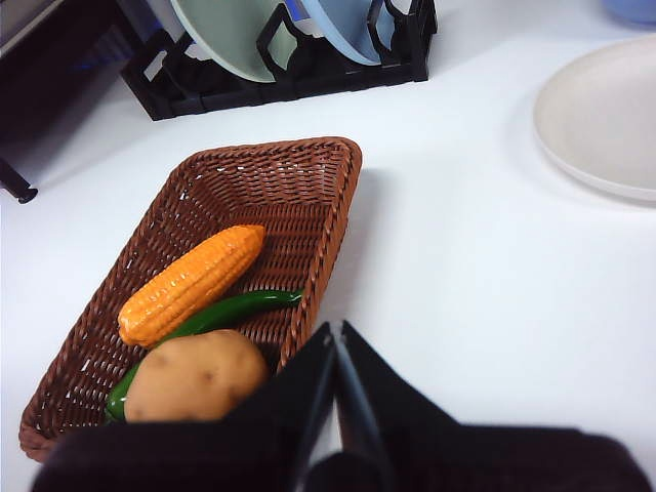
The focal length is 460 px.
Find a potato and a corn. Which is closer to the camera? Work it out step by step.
Potato: pixel (195, 378), depth ≈ 28.5 cm
Corn: pixel (190, 284), depth ≈ 36.0 cm
Depths: 28.5 < 36.0
Answer: potato
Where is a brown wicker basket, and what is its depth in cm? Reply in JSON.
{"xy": [290, 187], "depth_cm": 44.3}
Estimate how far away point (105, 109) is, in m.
0.773
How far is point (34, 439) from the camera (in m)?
0.298
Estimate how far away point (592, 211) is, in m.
0.359
